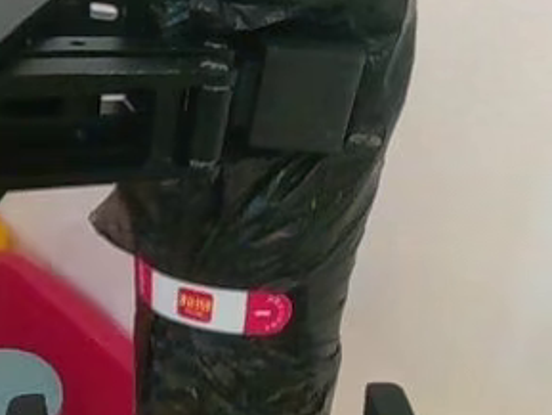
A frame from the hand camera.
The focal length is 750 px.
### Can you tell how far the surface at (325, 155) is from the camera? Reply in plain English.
By my estimate, the surface at (325, 155) is 13cm from the camera.

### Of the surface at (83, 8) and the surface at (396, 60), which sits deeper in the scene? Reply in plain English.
Of the surface at (83, 8) and the surface at (396, 60), the one sitting further away is the surface at (83, 8).

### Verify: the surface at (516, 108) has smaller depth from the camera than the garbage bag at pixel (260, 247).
No.

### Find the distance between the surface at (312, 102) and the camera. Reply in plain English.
The surface at (312, 102) is at a depth of 13cm.

